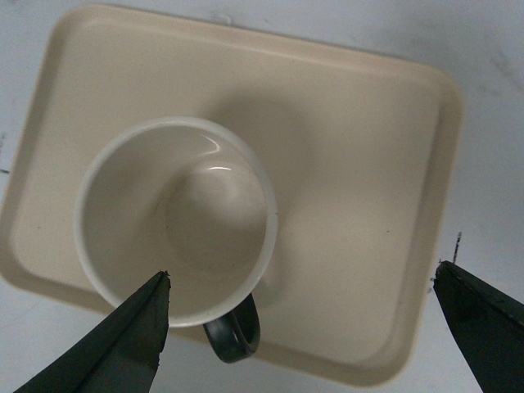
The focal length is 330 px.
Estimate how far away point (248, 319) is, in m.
0.176
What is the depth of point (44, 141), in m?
0.260
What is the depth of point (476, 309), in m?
0.080
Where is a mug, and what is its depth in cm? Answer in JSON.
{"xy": [177, 200], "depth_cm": 23.4}
